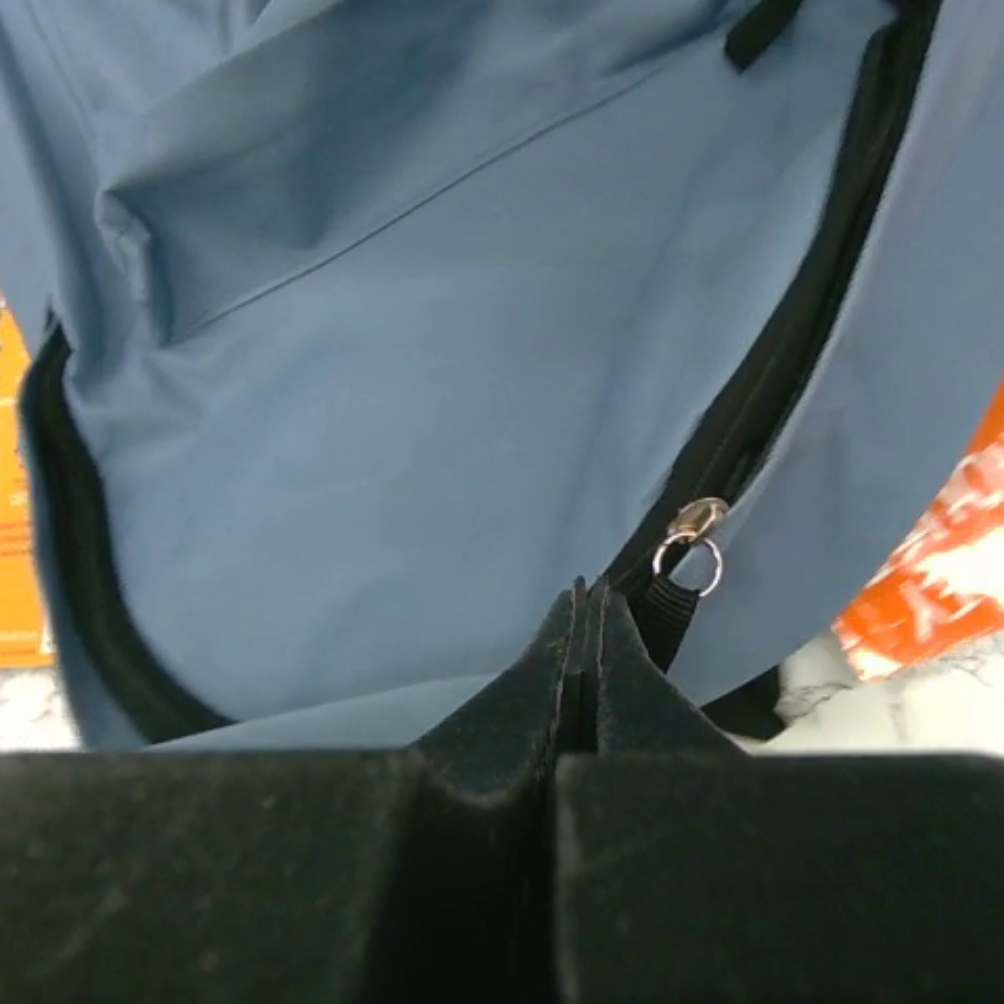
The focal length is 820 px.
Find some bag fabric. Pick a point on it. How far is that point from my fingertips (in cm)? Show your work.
Where the fingertips would meet: at (593, 615), depth ≈ 14.9 cm
Bag fabric: at (392, 287), depth ≈ 26.9 cm
Forward = object depth − fingertip depth = 26.9 − 14.9 = 12.0 cm
Right of the fingertips ≈ -7.1 cm
Down from the fingertips ≈ -9.1 cm
Total distance = √(forward² + right² + down²) = √(12.0² + (-7.1)² + (-9.1)²) = 16.6 cm
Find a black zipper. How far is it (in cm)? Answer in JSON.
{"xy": [720, 459], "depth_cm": 18.3}
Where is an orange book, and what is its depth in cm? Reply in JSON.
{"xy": [1, 628], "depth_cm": 34.6}
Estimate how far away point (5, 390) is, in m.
0.355
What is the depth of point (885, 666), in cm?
24.8
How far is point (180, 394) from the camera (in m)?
0.277
